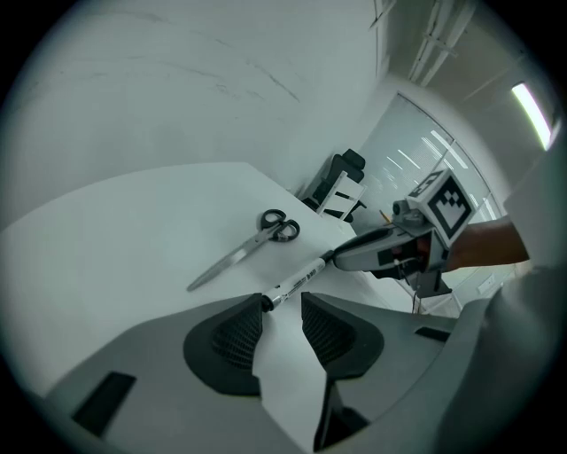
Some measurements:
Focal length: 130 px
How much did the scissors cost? The price of the scissors cannot be determined from the photo.
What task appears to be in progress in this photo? Two grippers appear to be handling a marker pen above a white table.
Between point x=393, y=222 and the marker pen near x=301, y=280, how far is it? about 0.173 m
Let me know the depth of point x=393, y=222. about 0.176 m
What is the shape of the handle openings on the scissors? Rounded loops.
